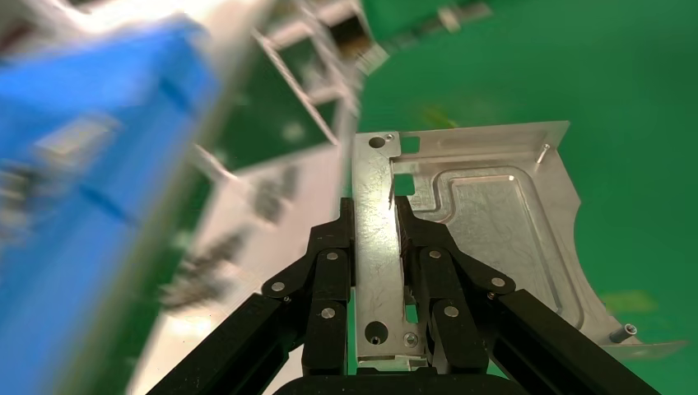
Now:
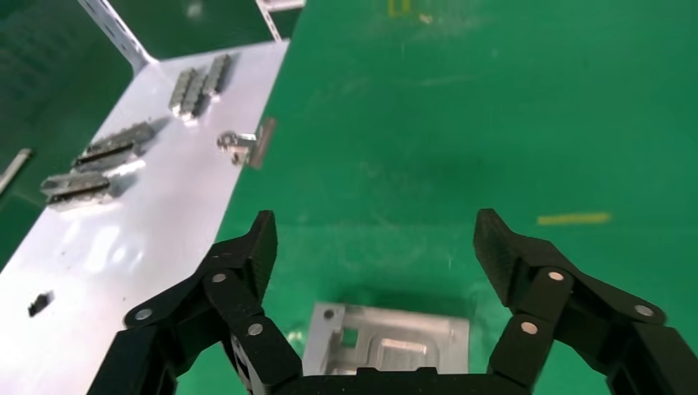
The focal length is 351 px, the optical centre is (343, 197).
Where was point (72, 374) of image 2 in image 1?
out of view
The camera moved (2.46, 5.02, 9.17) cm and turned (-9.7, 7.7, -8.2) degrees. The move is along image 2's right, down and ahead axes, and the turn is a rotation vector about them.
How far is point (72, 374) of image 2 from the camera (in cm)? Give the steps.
Match in image 1: out of view, so can't triangulate
Depth ≈ 47.6 cm
